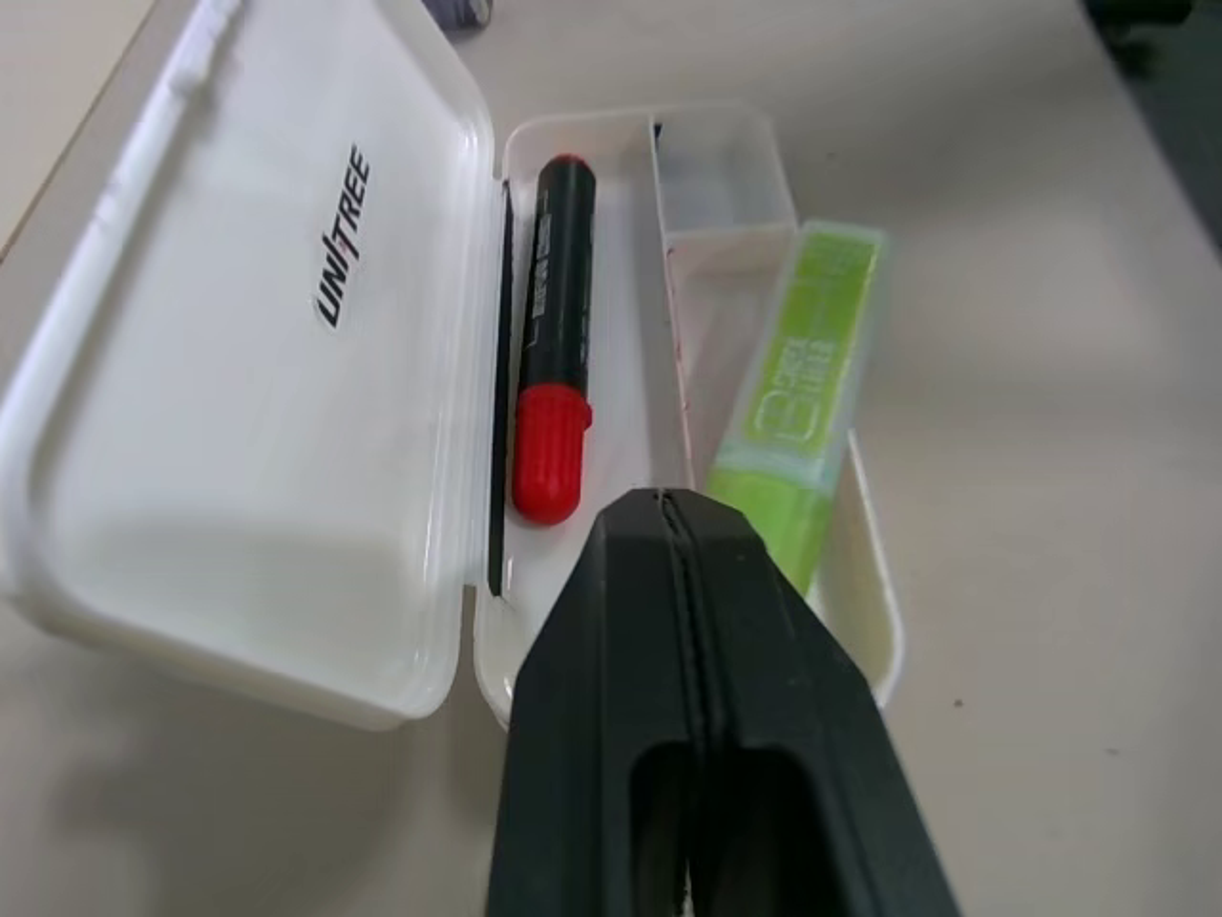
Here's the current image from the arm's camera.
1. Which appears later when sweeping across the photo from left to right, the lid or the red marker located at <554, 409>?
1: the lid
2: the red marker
2
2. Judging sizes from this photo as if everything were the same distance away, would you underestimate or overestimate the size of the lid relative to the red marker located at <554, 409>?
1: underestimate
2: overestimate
2
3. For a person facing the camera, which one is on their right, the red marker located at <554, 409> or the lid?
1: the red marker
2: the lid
2
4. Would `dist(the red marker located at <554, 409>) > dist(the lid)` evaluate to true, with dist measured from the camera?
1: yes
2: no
1
